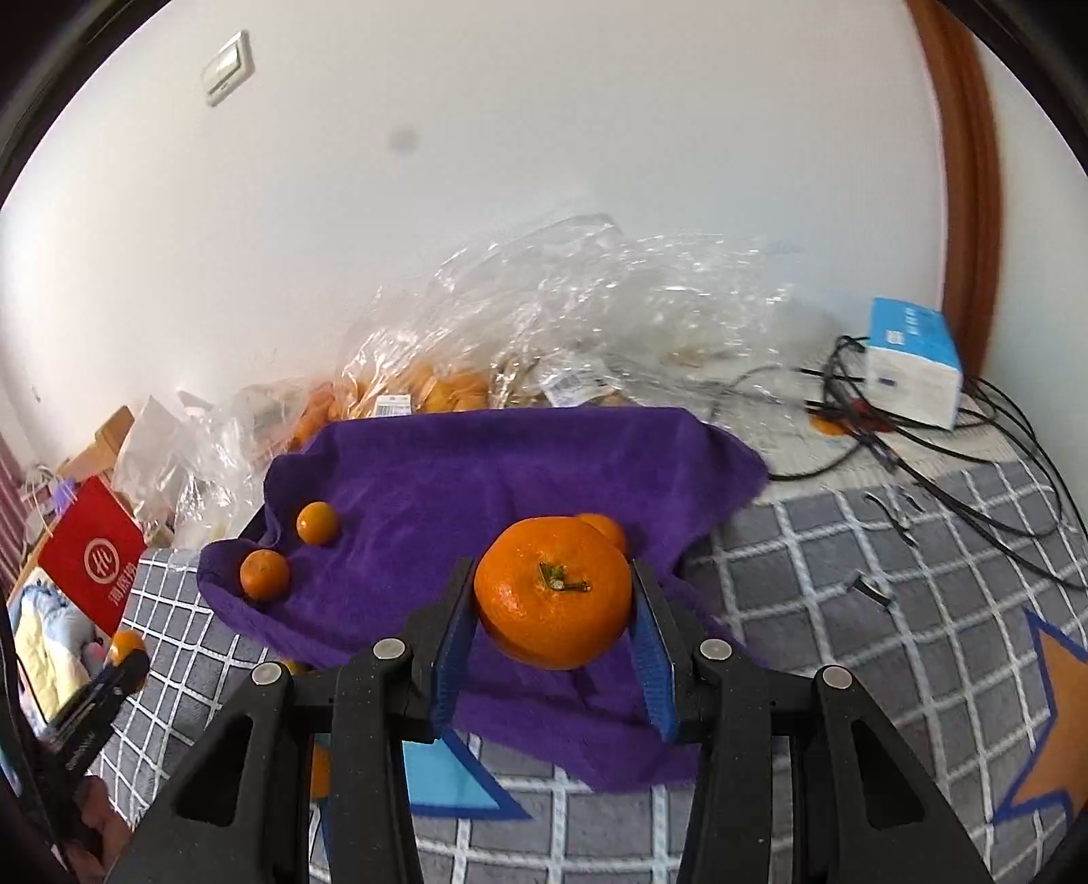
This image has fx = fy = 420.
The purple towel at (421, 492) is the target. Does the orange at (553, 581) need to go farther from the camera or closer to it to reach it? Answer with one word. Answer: Farther
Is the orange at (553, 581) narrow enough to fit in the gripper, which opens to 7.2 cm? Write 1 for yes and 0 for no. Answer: 1
